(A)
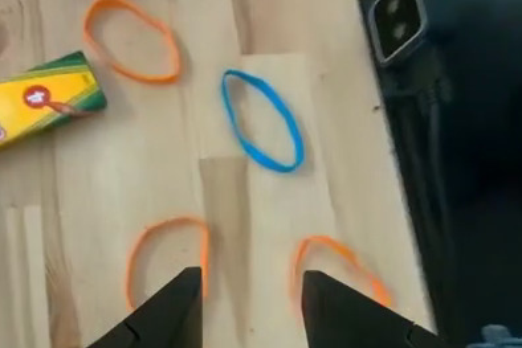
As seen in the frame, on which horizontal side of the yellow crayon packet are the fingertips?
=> right
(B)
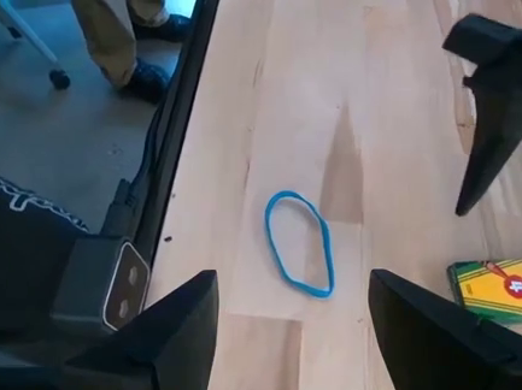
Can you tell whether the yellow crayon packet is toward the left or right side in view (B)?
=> right
